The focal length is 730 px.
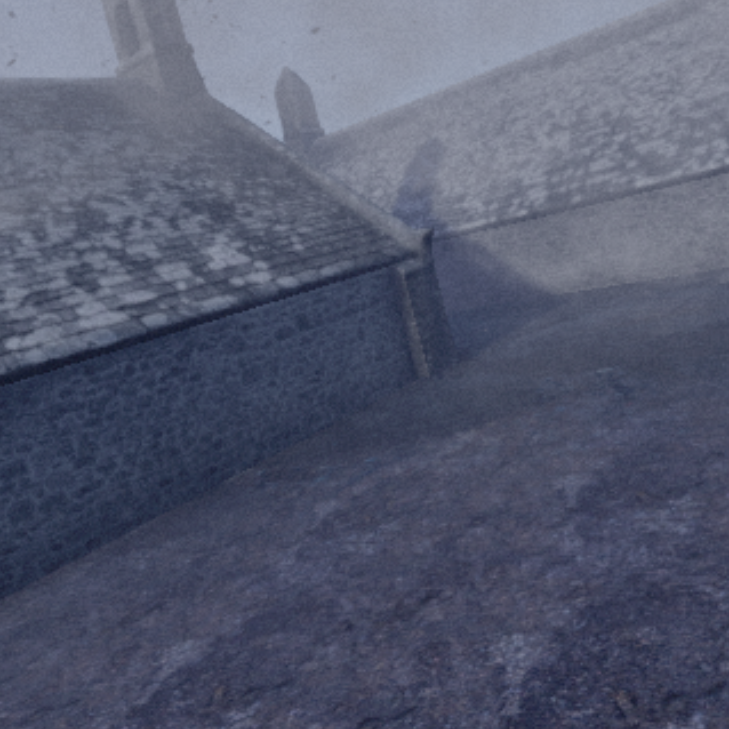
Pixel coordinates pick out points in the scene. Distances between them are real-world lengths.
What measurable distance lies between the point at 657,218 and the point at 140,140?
15067mm

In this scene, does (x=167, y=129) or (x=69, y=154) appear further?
(x=167, y=129)

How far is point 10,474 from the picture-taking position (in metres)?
10.3

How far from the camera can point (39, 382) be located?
10.6 m

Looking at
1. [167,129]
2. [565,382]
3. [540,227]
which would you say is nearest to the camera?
[565,382]

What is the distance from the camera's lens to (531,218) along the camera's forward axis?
24.3 metres

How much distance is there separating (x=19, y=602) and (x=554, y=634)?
23.5ft

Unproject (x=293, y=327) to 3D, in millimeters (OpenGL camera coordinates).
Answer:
(-1375, 757, -14316)

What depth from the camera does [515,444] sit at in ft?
35.0

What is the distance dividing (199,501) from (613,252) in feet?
53.8

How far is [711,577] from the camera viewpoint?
6.12m

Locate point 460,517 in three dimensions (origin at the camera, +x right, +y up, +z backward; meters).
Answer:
(1.13, -1.76, -8.66)

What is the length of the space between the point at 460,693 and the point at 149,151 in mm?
14238

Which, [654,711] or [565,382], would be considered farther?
[565,382]

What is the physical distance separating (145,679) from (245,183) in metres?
12.2

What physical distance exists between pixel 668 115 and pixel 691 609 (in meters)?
20.9

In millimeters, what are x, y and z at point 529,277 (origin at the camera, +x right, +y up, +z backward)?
(5763, 3099, -25265)

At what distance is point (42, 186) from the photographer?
13906 millimetres

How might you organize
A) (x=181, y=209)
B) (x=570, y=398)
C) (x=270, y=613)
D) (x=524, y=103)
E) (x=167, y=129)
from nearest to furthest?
(x=270, y=613), (x=570, y=398), (x=181, y=209), (x=167, y=129), (x=524, y=103)

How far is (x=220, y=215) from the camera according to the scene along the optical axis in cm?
1532

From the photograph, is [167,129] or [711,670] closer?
[711,670]

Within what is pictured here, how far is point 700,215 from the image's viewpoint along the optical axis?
2111cm

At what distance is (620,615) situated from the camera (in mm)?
5942
